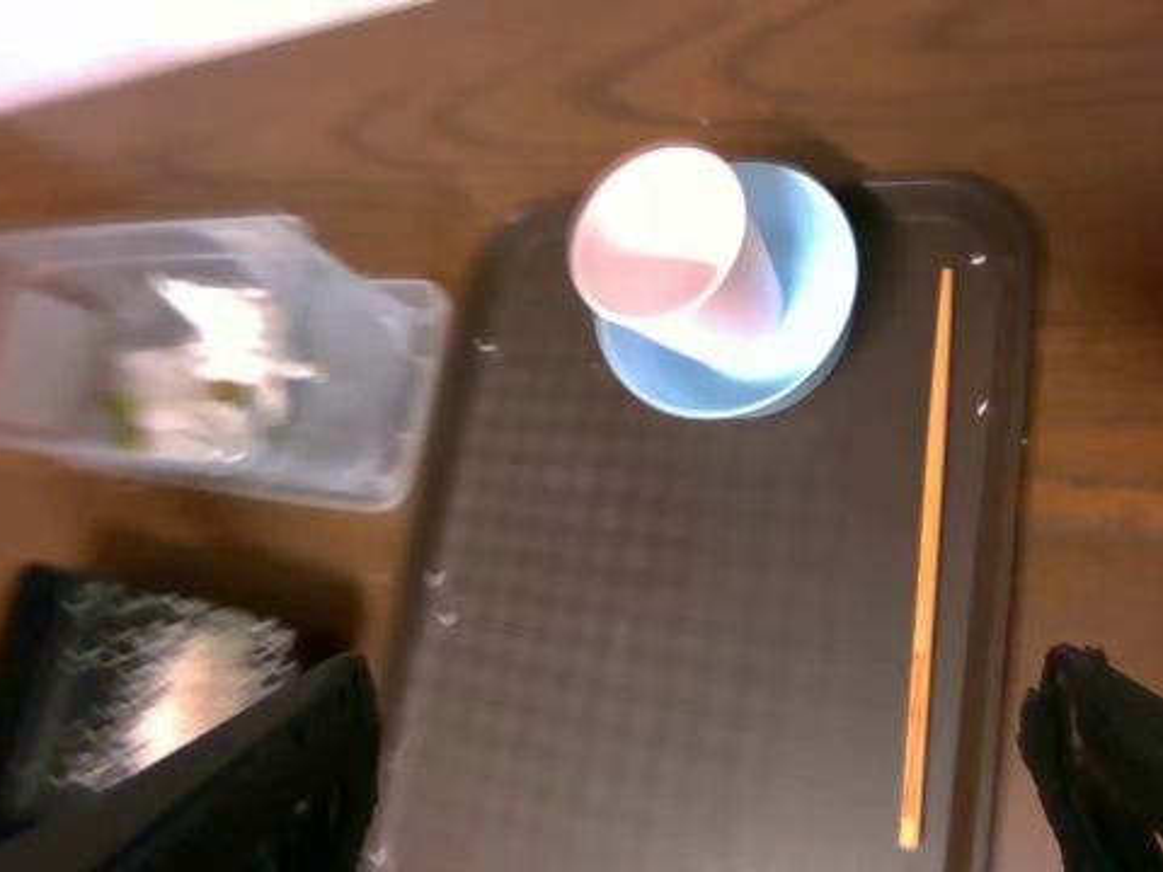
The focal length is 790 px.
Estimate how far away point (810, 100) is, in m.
0.41
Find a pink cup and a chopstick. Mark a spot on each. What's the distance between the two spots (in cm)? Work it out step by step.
Pink cup: at (674, 274), depth ~ 31.4 cm
Chopstick: at (909, 824), depth ~ 30.7 cm
Difference across the image ~ 23.6 cm
Depth difference = 31.4 - 30.7 = 0.7 cm
Straight-line distance = sqrt(difference across the image**2 + depth difference**2) = sqrt(23.6**2 + 0.7**2) = 23.6 cm
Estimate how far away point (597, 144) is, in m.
0.46
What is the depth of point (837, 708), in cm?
32.8
